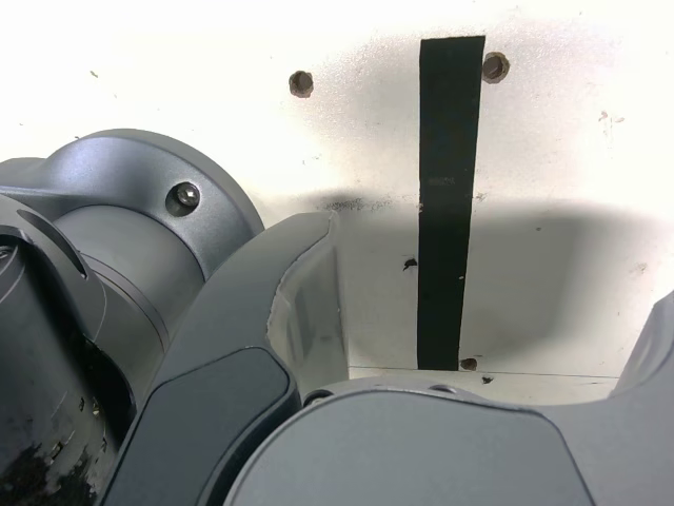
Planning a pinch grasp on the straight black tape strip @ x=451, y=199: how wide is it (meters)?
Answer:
about 0.020 m
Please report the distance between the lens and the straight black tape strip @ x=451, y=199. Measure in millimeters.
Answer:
about 159 mm
